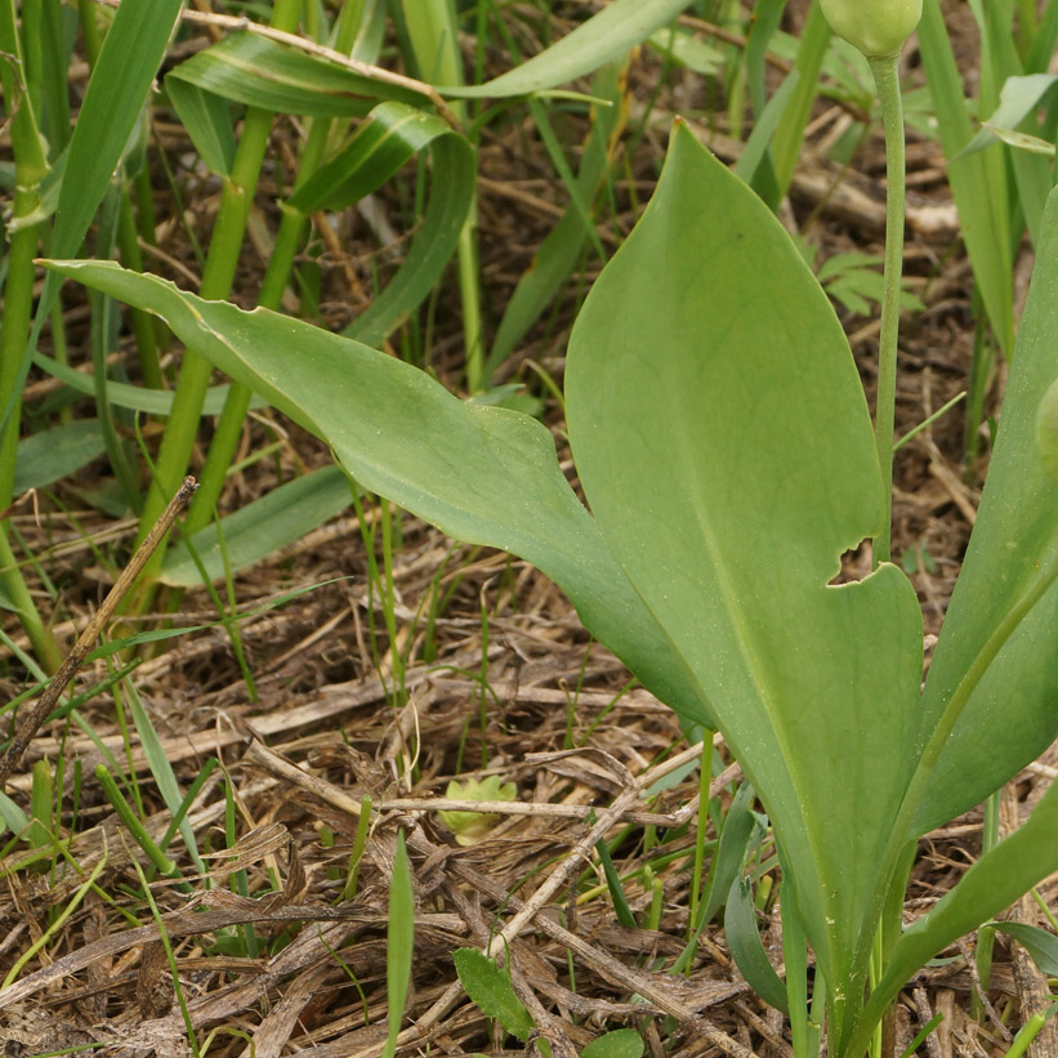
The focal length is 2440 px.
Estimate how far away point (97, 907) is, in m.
0.51
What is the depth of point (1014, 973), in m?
0.49
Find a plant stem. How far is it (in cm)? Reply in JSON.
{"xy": [938, 741], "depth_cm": 40.3}
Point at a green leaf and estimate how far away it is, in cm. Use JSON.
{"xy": [751, 523], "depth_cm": 41.7}
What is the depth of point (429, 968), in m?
0.50
